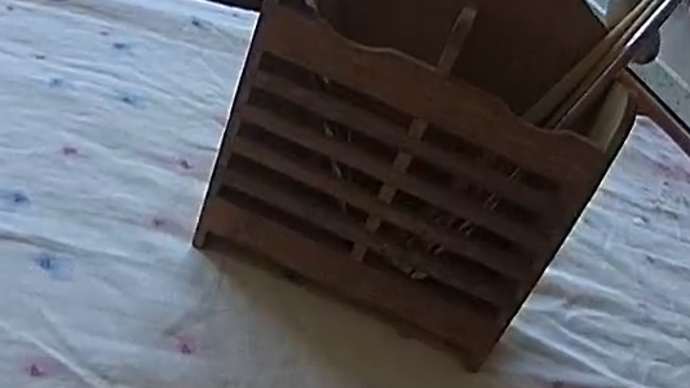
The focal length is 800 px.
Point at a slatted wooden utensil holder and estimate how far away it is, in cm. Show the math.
Position in the image: (383, 180)
Edge pixels: (257, 24), (603, 180)
Apparent size = √((603 - 257)² + (180 - 24)²) = 380 px
True size ≈ 14.5 cm
Distance from the camera = focal length · true size / apparent size = 800 · 14.5 / 380 = 30.5 cm
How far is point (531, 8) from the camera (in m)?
0.32
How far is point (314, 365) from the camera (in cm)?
30.8
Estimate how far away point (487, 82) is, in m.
0.33
